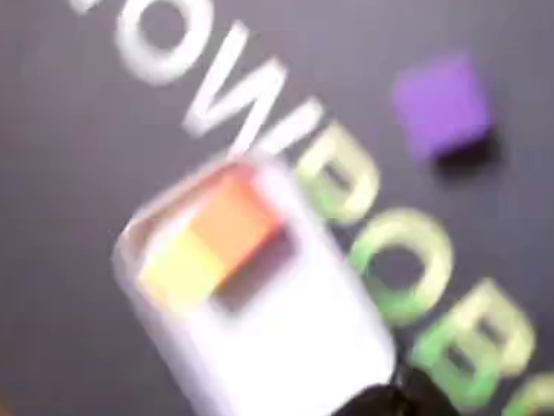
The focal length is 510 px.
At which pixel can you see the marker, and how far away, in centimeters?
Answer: I'd need a view that shows the marker, and this one doesn't.
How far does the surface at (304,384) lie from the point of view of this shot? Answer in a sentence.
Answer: The surface at (304,384) has a depth from the camera of 20.6 cm.
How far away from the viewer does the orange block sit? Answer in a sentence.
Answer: The distance from the camera to the orange block comes out to 18.2 cm.
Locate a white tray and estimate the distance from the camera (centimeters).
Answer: (280,371), 20.8 cm
